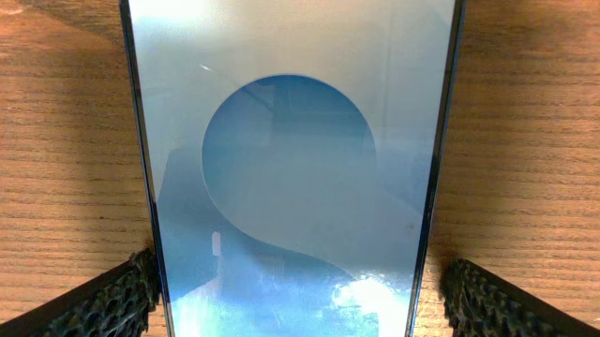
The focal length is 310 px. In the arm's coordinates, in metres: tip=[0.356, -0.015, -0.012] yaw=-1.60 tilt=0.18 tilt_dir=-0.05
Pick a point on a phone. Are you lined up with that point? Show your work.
Phone: at (292, 90)
Going straight down, the gripper lands at: (299, 276)
Gap right in the picture ≈ -0.002 m
Gap up in the picture ≈ 0.057 m
Picture right, in the arm's axes = (cos(yaw), sin(yaw)) = (cos(-1.60), sin(-1.60)) = (-0.029, -1.000)
Picture up, in the arm's axes = (-sin(yaw), cos(yaw)) = (1.000, -0.029)
Move = gap right × picture right + gap up × picture up = -0.002 × (-0.029, -1.000) + 0.057 × (1.000, -0.029) = (0.057, 0.000) m
Goal = tip + move = (0.356, -0.015) + (0.057, 0.000) = (0.413, -0.015) m
Length of the move = √(0.057² + 0.000²) = 0.057 m
Lined up (within 0.02 m)? 0.057 ≥ 0.02, so no
